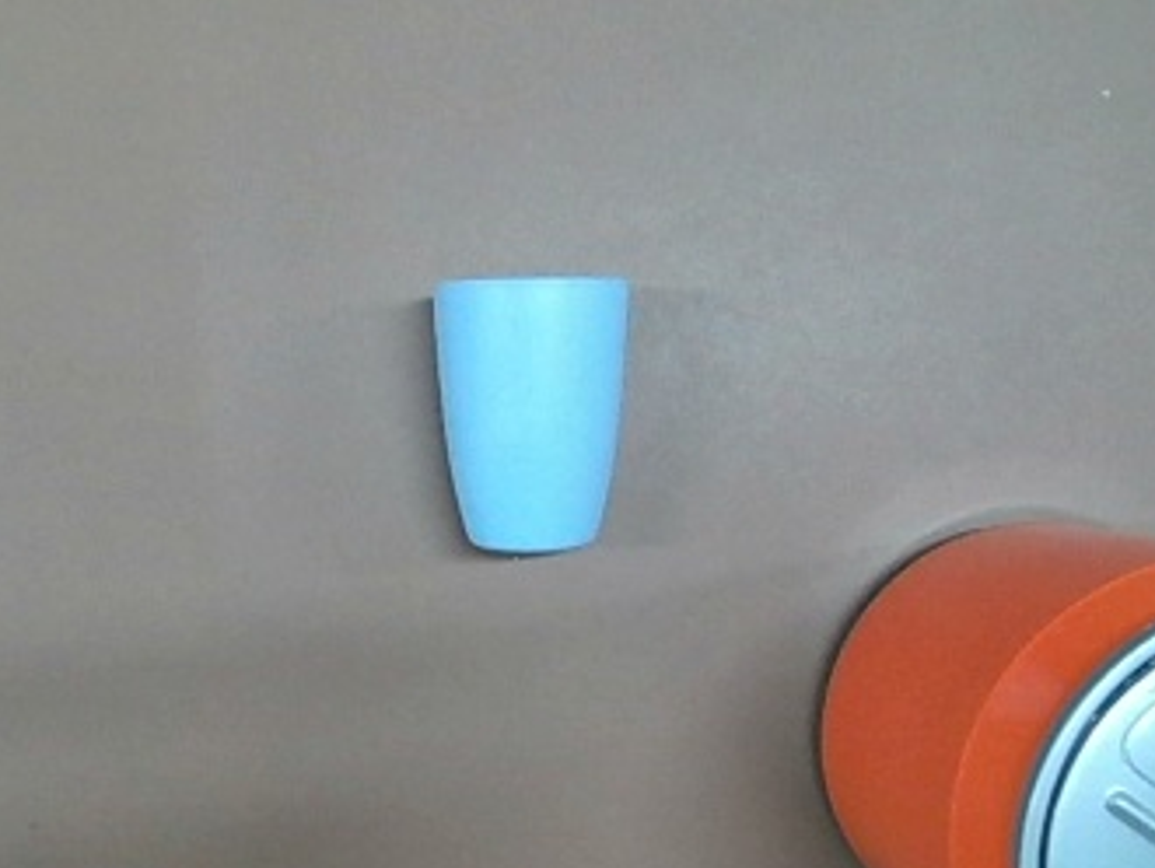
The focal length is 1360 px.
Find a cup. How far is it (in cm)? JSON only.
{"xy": [526, 348], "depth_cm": 51.7}
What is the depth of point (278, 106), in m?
0.574
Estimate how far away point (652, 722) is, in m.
0.606
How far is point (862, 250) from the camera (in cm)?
58.1
